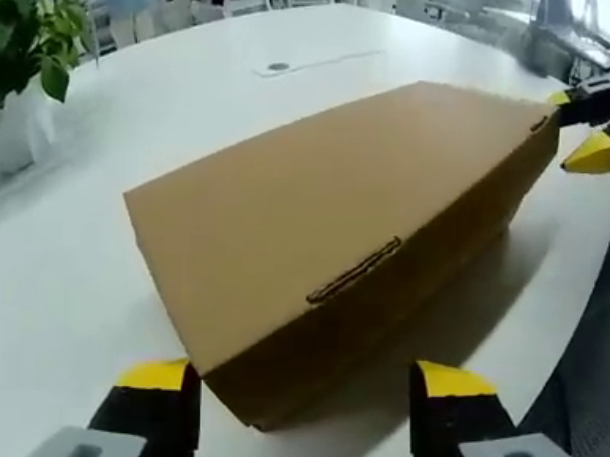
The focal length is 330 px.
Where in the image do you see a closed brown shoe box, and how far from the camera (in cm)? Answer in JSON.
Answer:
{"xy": [339, 227], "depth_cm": 12.9}

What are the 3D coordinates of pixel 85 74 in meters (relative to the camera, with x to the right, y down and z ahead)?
(-0.579, -0.395, 0.664)

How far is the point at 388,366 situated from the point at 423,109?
178 mm

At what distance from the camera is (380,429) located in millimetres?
179

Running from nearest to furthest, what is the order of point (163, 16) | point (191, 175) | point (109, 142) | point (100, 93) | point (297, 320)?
point (297, 320) < point (191, 175) < point (109, 142) < point (100, 93) < point (163, 16)

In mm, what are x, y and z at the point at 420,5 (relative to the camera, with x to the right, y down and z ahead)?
(1554, -2982, 3535)

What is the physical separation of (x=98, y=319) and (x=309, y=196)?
0.21 metres

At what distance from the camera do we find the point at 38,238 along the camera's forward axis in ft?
0.94

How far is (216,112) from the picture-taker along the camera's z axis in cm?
45.1

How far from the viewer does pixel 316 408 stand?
19.1cm

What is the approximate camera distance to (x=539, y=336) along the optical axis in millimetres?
211

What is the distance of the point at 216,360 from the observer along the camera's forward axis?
97 millimetres

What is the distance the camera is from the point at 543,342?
0.21 meters

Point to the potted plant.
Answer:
[0, 68]

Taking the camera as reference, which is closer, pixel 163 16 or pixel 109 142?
pixel 109 142

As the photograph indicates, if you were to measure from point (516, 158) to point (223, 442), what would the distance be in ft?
0.81

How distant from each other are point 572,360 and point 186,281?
0.32 meters

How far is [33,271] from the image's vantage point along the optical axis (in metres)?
0.26

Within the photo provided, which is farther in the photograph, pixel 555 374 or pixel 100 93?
pixel 100 93
